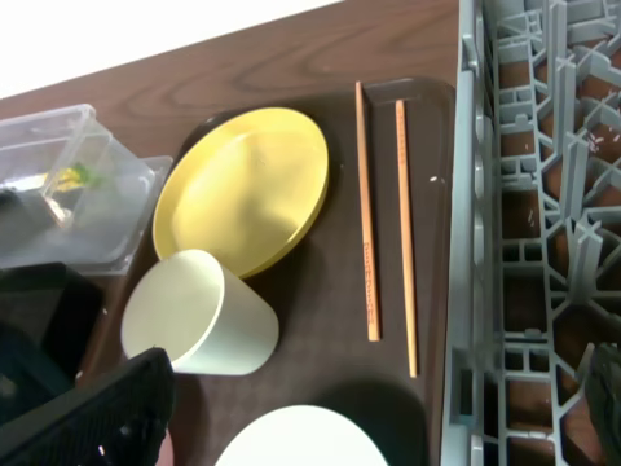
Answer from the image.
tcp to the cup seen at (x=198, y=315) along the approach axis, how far around 16.1 cm
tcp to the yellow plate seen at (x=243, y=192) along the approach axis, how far around 30.8 cm
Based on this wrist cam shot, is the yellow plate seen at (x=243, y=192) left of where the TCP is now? yes
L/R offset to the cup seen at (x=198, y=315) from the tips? 11.8 cm left
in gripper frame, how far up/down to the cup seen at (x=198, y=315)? 9.8 cm down
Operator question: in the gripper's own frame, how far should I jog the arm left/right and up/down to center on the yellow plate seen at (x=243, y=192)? 12.4 cm left; 6.2 cm down
